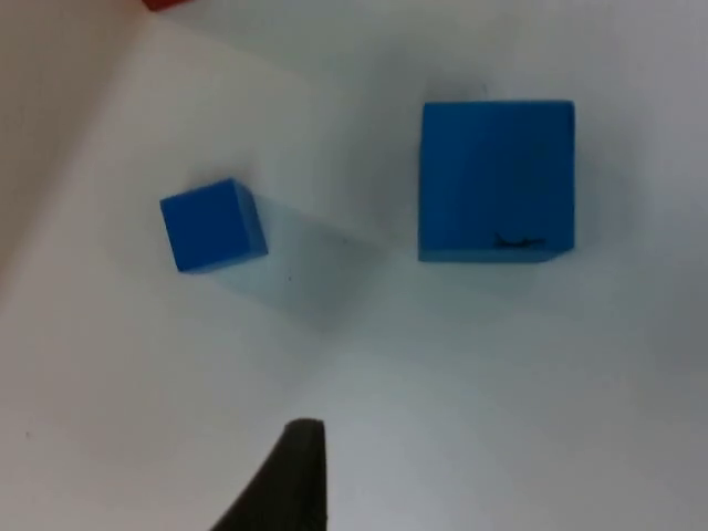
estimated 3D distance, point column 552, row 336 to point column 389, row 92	12 centimeters.
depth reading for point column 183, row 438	27 centimeters.
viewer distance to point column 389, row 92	27 centimeters.
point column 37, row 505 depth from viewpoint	27 centimeters.
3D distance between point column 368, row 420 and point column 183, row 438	7 centimeters.
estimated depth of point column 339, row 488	26 centimeters.
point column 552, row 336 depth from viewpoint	26 centimeters.
